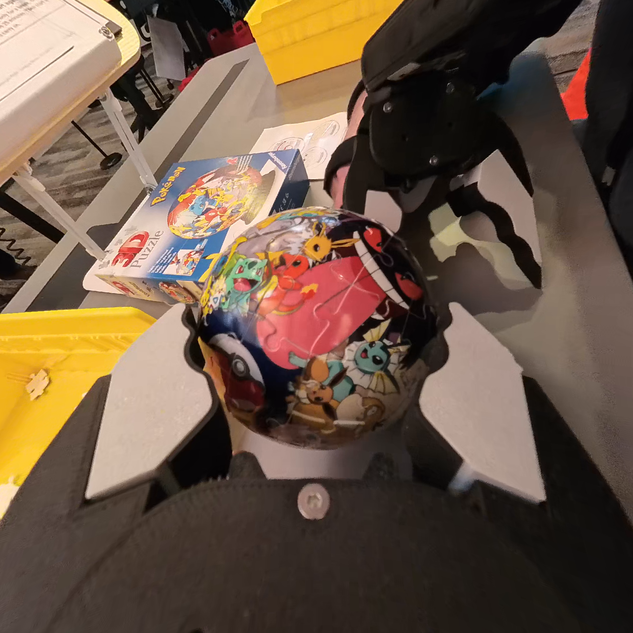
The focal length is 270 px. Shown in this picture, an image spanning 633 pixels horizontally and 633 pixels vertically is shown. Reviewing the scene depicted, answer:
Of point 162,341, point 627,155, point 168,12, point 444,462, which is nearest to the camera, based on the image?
point 444,462

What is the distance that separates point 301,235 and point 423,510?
0.310 ft

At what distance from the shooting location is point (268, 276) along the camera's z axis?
102mm

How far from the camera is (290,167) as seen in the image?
29.4 centimetres

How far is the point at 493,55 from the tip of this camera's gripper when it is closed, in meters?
0.309

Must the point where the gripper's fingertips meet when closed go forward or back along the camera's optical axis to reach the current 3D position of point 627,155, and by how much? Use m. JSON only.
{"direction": "forward", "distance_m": 0.062}

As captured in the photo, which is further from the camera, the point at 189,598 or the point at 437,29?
the point at 437,29

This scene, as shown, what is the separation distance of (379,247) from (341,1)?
1.844 feet

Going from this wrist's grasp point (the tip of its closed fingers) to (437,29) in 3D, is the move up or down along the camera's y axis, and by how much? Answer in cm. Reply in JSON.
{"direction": "up", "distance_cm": 10.3}

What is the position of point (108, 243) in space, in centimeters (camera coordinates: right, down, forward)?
(-33.5, -11.8, 42.9)

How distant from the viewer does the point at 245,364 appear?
10.3 cm

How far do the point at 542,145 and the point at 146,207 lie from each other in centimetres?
44.5

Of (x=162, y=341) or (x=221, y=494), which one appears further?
(x=162, y=341)

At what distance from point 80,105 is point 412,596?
1.389ft

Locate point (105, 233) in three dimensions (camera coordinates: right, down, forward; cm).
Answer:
(-35.7, -14.0, 44.9)

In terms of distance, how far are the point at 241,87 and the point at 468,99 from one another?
0.634 metres

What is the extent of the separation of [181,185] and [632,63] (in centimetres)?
41.2

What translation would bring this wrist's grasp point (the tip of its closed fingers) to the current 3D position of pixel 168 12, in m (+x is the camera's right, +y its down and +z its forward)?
(-1.381, -2.823, 2.331)

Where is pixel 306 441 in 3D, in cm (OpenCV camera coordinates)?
(-0.4, 5.3, 11.2)

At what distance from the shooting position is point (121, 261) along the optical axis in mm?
290

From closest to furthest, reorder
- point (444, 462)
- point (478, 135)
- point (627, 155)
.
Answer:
point (444, 462) < point (478, 135) < point (627, 155)

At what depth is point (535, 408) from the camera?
0.230 ft

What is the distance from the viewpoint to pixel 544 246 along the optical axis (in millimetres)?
215

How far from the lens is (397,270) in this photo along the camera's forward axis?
0.111 metres

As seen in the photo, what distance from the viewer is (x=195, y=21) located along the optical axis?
2.521m

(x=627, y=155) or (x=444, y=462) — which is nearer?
(x=444, y=462)

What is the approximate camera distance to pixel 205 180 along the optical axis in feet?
1.069
